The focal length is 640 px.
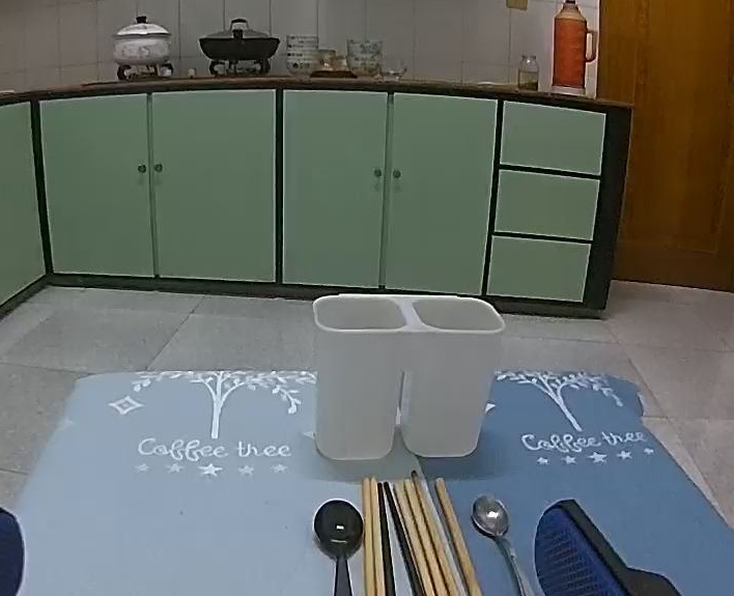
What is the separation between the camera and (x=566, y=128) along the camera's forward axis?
200.4 cm

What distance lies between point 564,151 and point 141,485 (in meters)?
1.896

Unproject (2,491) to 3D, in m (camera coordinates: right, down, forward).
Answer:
(-0.760, 0.410, 1.136)

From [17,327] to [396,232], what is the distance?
4.402 ft

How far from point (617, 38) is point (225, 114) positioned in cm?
164.0

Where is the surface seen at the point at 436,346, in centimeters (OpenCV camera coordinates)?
(5.4, 3.7, 49.0)

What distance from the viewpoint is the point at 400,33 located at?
2.418 meters

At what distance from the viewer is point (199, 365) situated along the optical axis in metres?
1.744

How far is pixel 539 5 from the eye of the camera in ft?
7.702

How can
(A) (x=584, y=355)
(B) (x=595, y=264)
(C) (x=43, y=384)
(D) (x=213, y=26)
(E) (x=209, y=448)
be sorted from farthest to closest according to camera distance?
(D) (x=213, y=26) → (B) (x=595, y=264) → (A) (x=584, y=355) → (C) (x=43, y=384) → (E) (x=209, y=448)

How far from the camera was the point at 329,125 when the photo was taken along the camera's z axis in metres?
2.048

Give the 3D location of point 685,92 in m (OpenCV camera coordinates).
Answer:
(1.415, -0.891, 2.429)

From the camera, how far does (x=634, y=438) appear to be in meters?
0.570

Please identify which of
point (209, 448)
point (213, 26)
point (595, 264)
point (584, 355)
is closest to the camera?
point (209, 448)

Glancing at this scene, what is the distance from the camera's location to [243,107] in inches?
80.23

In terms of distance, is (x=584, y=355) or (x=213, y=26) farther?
(x=213, y=26)

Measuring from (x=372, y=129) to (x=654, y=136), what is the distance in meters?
1.330

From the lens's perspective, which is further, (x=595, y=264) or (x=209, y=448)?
(x=595, y=264)

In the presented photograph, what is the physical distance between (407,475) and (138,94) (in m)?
1.926

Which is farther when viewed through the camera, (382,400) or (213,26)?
(213,26)

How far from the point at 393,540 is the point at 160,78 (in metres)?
2.101

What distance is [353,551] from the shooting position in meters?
0.418

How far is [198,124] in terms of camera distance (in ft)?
6.771
